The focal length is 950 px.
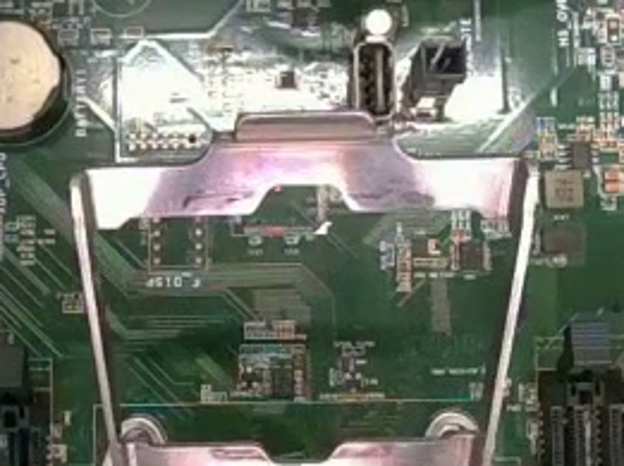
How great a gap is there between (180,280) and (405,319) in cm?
4.1

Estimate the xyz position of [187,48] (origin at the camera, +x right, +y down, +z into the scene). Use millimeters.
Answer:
(-23, -34, 179)

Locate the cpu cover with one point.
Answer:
(304, 158)

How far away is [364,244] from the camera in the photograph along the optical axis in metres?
0.173

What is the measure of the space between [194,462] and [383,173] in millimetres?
61

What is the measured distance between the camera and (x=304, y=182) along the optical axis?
0.566 feet

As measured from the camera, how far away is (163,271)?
0.559 ft

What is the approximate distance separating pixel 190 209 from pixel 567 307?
0.070 metres

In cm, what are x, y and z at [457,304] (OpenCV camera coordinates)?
(2.6, 1.3, 17.2)

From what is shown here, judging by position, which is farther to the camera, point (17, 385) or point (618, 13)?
point (618, 13)

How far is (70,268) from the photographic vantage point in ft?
0.557

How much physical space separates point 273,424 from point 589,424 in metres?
0.055

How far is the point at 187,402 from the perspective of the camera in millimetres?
166

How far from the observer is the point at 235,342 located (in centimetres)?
16.9

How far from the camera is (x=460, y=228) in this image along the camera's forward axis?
175 mm

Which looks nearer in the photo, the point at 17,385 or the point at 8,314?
the point at 17,385

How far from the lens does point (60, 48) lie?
0.176m
